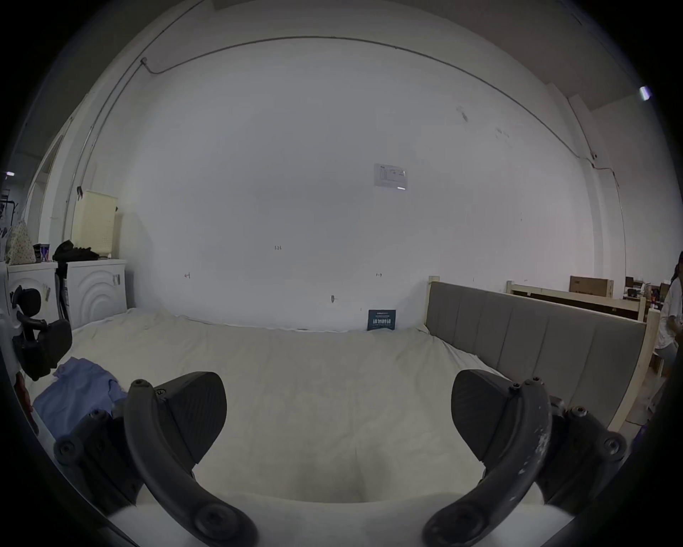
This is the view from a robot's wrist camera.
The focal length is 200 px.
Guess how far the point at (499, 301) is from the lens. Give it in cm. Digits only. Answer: 59.0
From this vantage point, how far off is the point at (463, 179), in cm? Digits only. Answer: 125.1
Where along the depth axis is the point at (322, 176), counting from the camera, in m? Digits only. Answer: 1.154
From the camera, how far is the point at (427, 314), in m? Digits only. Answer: 1.135
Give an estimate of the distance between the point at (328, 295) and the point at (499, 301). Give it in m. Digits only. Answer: 0.894
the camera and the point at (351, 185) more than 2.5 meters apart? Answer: nope
